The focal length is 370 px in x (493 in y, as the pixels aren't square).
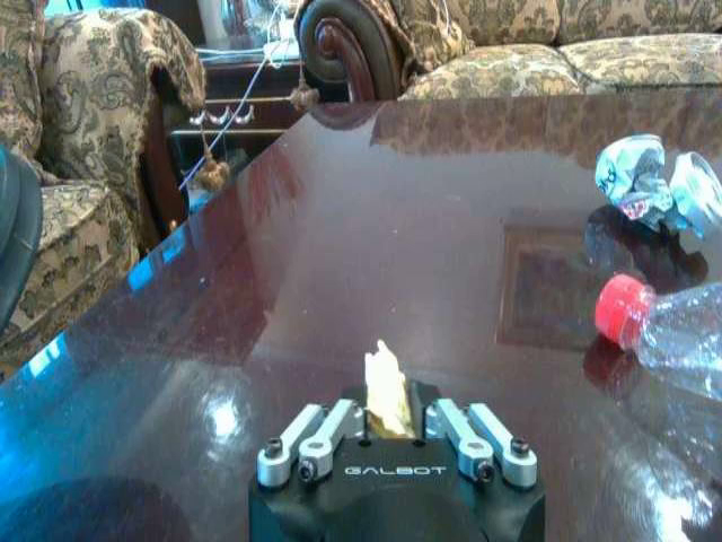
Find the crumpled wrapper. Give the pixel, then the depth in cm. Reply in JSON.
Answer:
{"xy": [651, 186], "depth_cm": 30.2}

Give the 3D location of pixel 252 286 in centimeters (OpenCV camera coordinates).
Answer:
(-9.1, 0.6, 29.4)

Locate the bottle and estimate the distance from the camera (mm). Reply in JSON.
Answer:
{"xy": [677, 332], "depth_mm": 194}

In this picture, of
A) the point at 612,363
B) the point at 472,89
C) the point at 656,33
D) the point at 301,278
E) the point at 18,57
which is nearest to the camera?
the point at 612,363

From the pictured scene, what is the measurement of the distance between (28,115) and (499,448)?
0.980 meters

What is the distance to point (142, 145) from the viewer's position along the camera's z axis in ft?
2.542

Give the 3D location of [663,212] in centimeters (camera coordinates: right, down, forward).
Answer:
(23.9, -3.8, 29.0)

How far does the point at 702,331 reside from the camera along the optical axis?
18.8 cm

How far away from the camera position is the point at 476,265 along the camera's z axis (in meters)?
0.290

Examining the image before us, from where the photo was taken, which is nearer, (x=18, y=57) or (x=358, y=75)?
(x=18, y=57)

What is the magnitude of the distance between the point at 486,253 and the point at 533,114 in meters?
0.366

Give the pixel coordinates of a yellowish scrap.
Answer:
(386,387)

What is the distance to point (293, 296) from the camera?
0.278 m

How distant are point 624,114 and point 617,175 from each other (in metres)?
0.284

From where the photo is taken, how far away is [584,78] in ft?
3.243

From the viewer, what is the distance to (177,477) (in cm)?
17.9

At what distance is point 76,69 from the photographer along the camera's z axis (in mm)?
755

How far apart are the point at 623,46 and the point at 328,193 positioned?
1165 mm

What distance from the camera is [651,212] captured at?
29.4 cm

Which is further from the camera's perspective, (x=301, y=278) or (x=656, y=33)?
(x=656, y=33)
